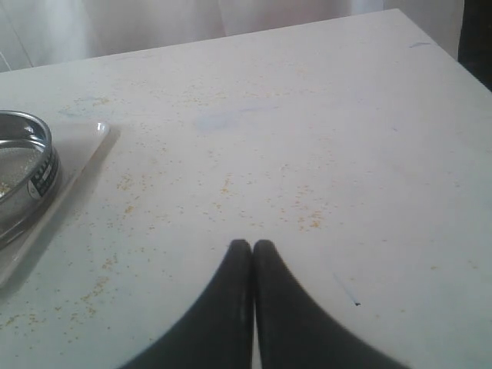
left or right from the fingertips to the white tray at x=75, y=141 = Left.
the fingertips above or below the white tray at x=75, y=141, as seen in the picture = Below.
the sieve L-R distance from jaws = 7.3 inches left.
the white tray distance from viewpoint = 18.5 inches.
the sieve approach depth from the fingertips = 7.4 inches.
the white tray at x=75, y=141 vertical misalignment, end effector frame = 2.3 inches down.
